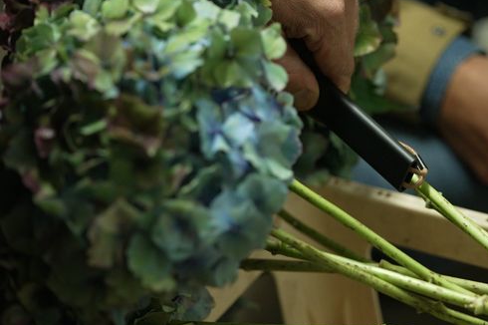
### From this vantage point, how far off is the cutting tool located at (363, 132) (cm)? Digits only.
91.8

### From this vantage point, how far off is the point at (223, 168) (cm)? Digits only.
79.3

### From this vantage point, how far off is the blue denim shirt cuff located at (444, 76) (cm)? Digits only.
132.1

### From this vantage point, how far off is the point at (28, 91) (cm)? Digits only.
79.5

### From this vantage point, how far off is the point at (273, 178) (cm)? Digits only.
80.3

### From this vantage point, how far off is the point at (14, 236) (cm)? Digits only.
80.2

